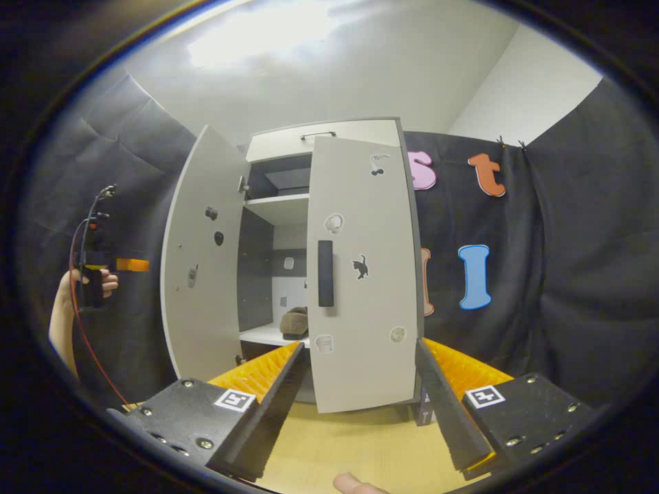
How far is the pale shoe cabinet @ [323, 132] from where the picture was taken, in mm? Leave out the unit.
613
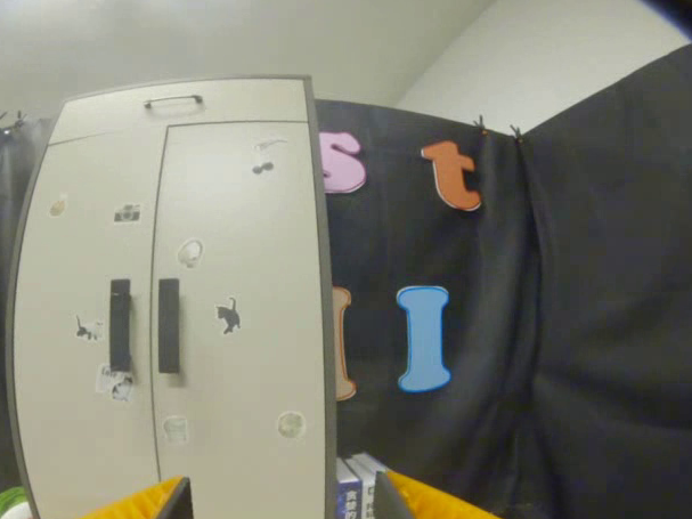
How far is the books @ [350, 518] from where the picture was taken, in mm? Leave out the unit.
410
